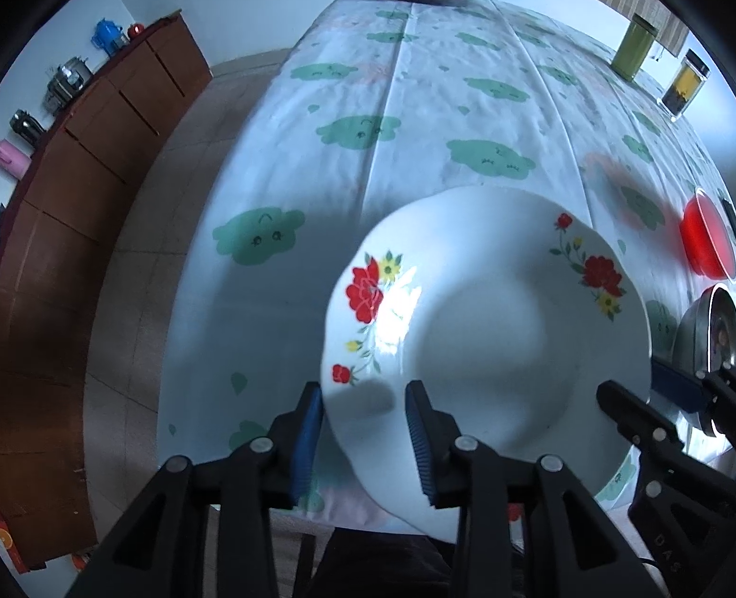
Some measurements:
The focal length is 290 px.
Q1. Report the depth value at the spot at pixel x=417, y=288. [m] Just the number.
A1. 0.144

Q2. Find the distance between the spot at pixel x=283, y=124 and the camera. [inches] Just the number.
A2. 8.6

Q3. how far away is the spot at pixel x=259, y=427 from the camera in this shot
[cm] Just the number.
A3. 15.3

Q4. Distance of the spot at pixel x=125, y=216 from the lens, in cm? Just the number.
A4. 122.9

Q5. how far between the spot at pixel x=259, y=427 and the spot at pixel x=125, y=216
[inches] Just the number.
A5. 73.0

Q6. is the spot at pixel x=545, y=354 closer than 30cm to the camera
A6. yes

